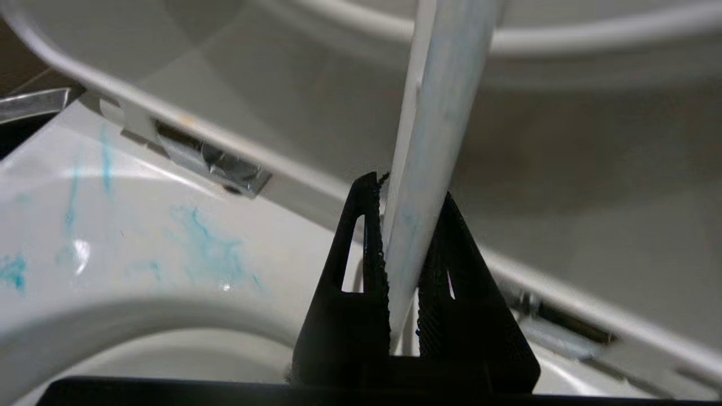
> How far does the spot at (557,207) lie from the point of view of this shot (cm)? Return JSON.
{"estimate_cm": 11.8}
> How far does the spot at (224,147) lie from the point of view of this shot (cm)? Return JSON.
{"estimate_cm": 18.2}
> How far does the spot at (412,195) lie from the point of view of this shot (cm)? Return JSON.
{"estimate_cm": 9.0}
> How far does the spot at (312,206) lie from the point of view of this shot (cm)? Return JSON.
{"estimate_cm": 19.1}
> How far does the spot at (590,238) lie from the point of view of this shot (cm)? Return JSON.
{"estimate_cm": 12.2}
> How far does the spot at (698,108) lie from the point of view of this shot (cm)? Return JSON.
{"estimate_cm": 8.1}
